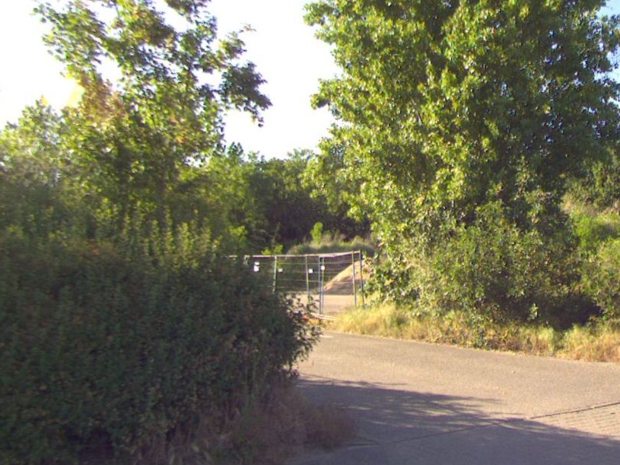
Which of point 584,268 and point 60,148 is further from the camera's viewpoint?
point 584,268

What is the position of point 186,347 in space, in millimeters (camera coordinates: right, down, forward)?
(-921, 845, 5872)

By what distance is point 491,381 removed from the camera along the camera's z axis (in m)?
9.69

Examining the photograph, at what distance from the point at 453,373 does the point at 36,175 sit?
6086mm

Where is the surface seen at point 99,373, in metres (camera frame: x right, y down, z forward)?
(-1.45, 0.95, 5.48)

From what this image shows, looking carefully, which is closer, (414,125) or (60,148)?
(60,148)

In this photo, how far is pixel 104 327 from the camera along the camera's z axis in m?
5.52

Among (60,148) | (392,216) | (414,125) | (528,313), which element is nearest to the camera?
(60,148)

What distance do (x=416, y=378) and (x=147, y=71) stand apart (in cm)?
527

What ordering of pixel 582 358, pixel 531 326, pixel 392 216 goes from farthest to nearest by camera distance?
pixel 392 216 > pixel 531 326 > pixel 582 358

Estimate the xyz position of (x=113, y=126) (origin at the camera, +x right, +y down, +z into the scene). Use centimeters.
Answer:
(-168, -89, 689)

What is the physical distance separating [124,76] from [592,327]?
9.17 metres

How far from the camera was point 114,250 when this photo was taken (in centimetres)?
595

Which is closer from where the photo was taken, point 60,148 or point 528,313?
point 60,148

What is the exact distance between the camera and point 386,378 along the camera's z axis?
397 inches

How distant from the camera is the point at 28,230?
6616 millimetres

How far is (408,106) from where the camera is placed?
57.8 ft

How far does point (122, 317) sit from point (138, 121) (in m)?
2.05

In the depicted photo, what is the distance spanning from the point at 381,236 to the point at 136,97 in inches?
500

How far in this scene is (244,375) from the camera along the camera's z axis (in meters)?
6.67

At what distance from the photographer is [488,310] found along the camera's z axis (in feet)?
48.5

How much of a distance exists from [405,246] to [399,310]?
157 cm

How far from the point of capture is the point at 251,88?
6.74m
